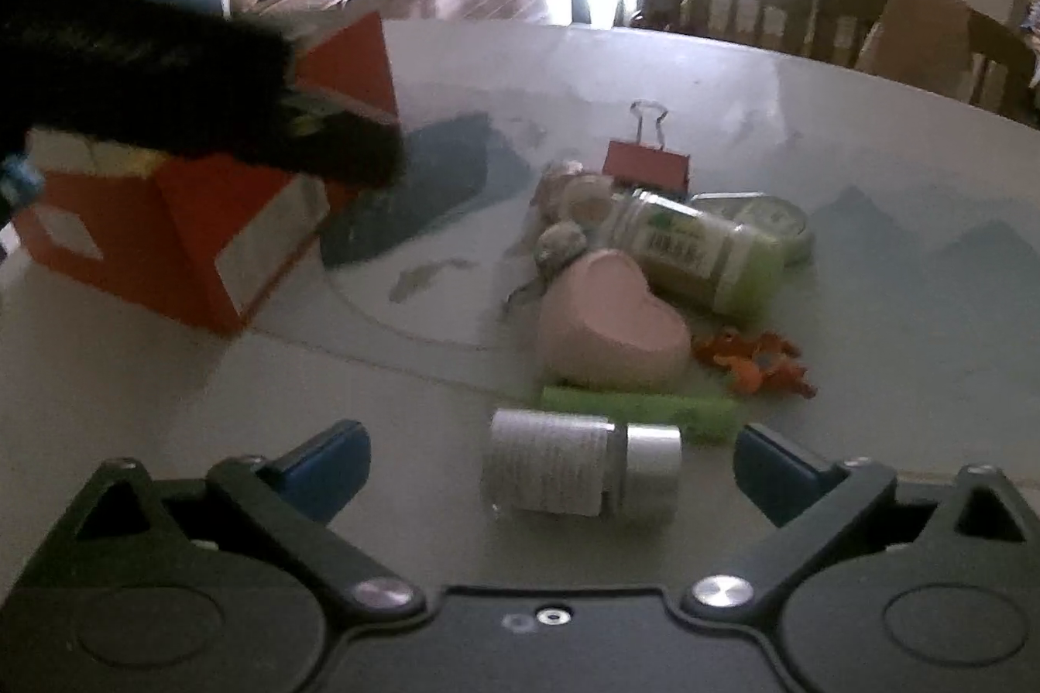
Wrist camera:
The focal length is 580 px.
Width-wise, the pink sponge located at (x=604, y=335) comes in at 6.3 centimeters.
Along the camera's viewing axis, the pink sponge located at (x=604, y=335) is 23.6 centimeters out.
